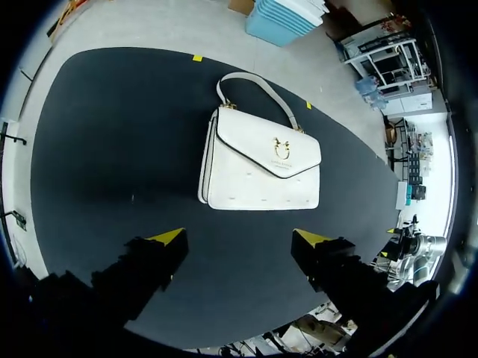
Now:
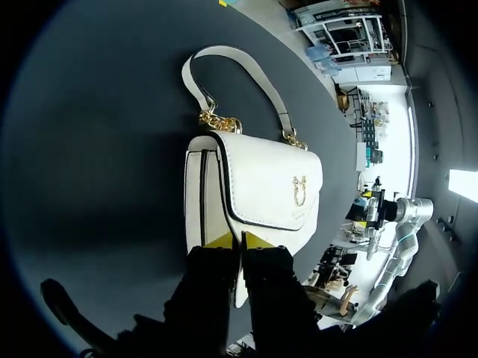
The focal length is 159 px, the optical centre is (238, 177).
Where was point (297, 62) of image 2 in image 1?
[349, 136]
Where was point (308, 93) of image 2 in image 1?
[354, 159]
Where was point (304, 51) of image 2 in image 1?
[354, 85]
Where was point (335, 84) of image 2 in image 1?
[384, 116]
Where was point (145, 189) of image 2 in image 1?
[281, 218]
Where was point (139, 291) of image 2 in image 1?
[260, 267]
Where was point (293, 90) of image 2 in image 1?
[345, 161]
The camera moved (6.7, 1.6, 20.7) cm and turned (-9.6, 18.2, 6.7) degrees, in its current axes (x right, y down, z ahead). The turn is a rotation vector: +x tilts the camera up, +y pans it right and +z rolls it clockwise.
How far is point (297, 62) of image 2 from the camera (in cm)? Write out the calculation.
Match in image 1: (349, 136)
Lens distortion: too large to triangulate
Depth ≈ 27.1 cm
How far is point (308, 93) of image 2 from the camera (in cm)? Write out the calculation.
Match in image 1: (354, 159)
Lens distortion: too large to triangulate
Depth ≈ 30.4 cm
